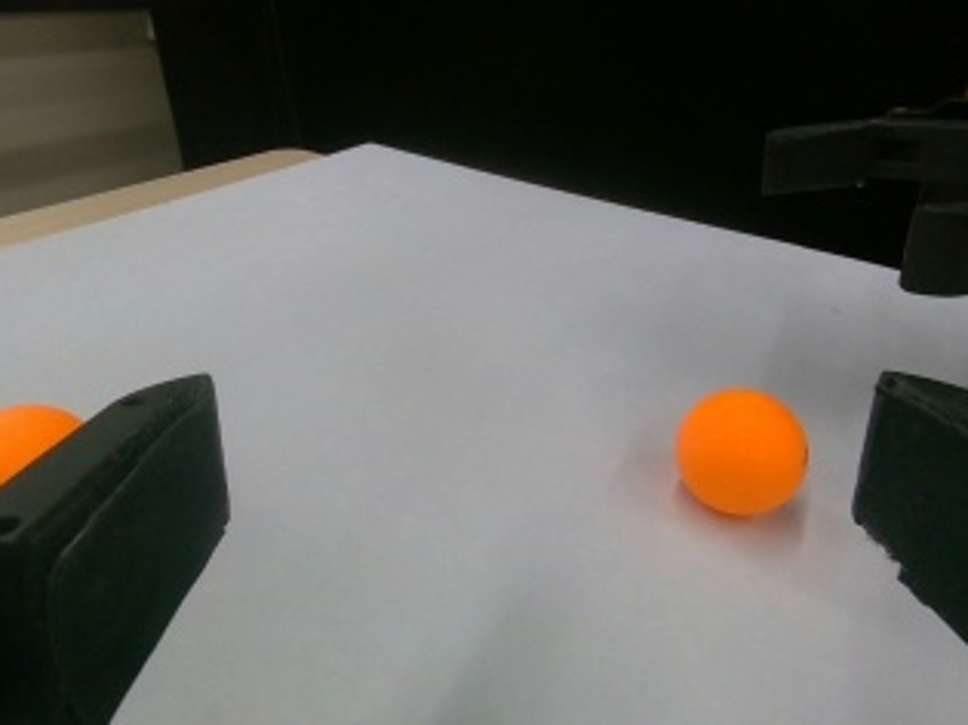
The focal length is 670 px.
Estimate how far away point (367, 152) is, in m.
0.55
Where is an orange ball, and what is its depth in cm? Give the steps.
Location: (745, 450)
Opposite edges: (677, 451), (806, 451)
Size in pixels = 806 - 677 = 129 px
Real size: about 3.8 cm
Depth = focal length * real size / size in pixels = 670 * 3.8 / 129 = 19.7 cm
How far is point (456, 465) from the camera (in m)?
0.23
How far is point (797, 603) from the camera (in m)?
0.19
